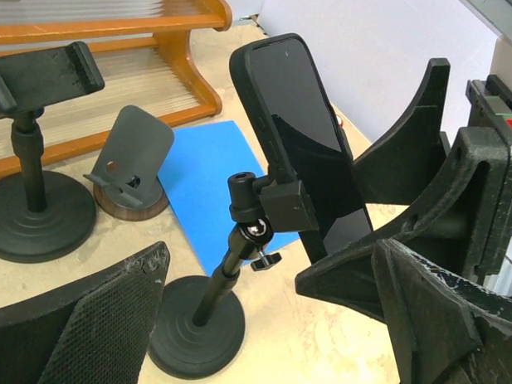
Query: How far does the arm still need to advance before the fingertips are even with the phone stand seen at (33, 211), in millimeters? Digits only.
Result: 154
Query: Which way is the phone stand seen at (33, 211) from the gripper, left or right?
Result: left
